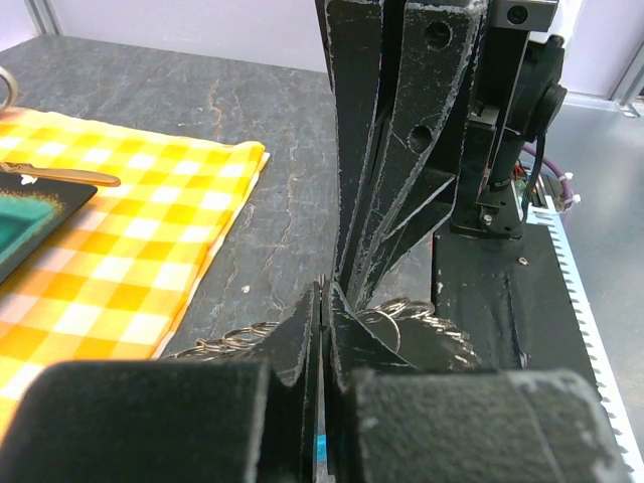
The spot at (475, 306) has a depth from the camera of 0.322 m.
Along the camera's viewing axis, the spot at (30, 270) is 0.313 m out.
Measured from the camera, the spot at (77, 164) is 0.419 m away.
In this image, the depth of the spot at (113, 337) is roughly 0.276 m.
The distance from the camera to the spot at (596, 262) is 0.368 m.
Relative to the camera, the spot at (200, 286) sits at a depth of 0.321 m.
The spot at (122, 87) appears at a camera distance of 0.566 m.
